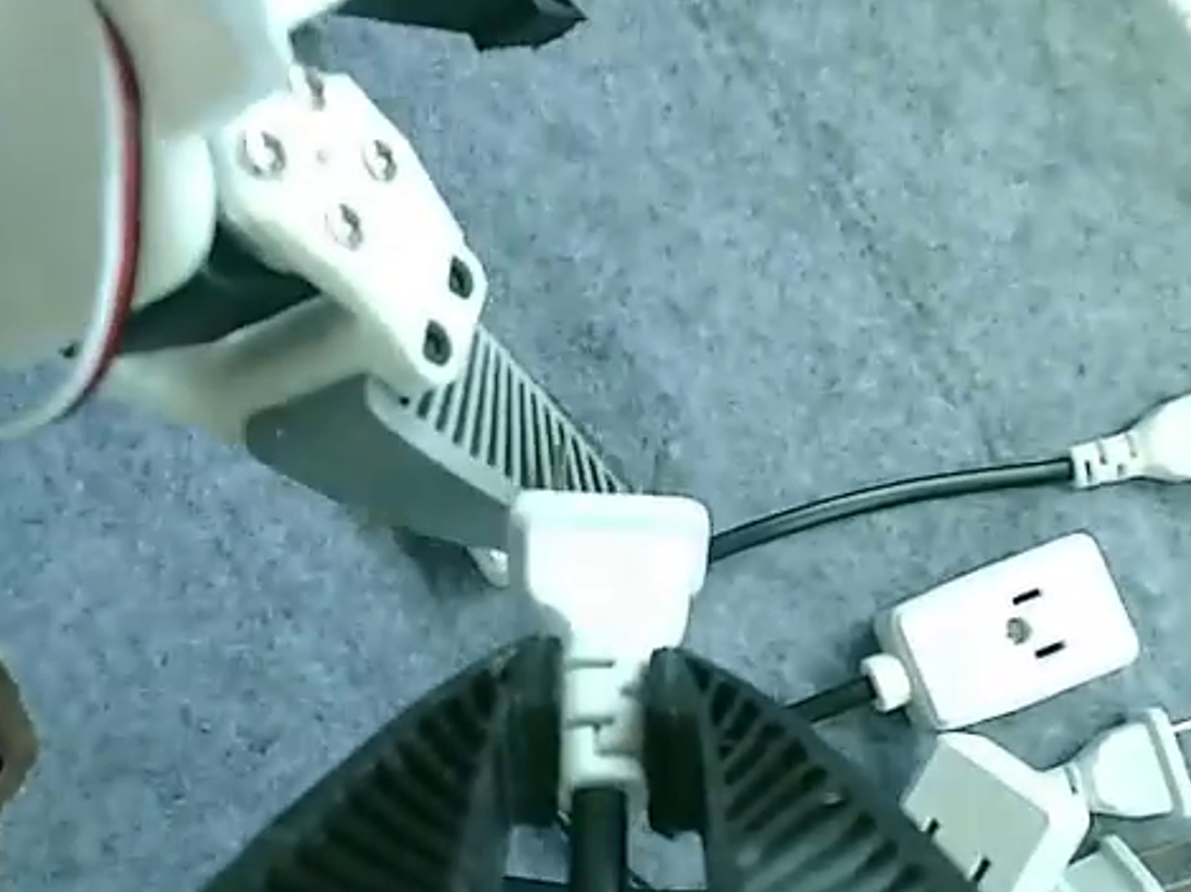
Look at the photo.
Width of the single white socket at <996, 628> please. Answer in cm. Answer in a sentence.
The true width of the single white socket at <996, 628> is 3.0 cm.
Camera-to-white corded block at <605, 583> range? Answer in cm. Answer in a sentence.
In this image, the depth of the white corded block at <605, 583> is roughly 12.9 cm.
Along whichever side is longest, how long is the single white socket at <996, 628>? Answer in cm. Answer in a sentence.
In real life, the single white socket at <996, 628> is about 5.1 cm long.
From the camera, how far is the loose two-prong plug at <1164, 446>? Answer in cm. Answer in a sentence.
The picture puts the loose two-prong plug at <1164, 446> at a depth of 27.3 cm.
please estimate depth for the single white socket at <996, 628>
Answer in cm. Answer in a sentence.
The single white socket at <996, 628> sits 24.5 cm from the camera.
